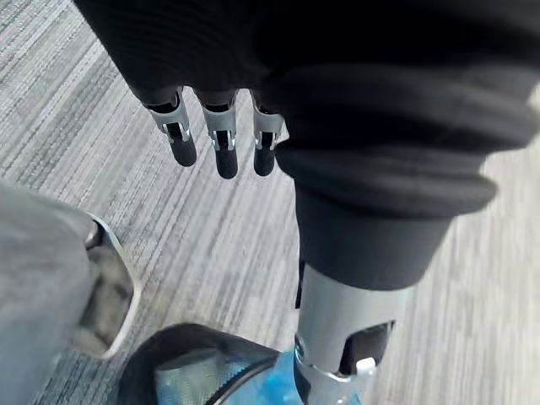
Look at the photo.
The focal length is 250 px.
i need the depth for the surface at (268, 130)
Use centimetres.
14.6
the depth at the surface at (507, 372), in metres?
0.949
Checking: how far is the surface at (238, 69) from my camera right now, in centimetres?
6.6
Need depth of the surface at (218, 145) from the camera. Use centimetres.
17.7
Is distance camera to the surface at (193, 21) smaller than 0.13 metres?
yep
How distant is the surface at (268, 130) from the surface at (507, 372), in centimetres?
136.1
